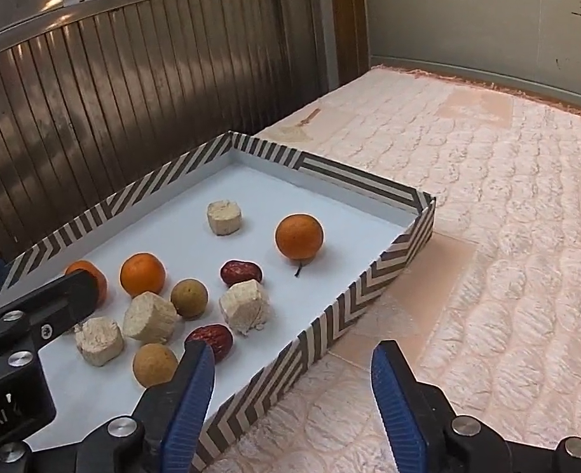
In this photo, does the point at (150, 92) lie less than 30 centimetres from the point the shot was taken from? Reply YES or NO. NO
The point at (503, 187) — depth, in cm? 32.7 centimetres
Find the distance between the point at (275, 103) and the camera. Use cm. 69.8 centimetres
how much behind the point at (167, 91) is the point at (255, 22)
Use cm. 9.0 centimetres
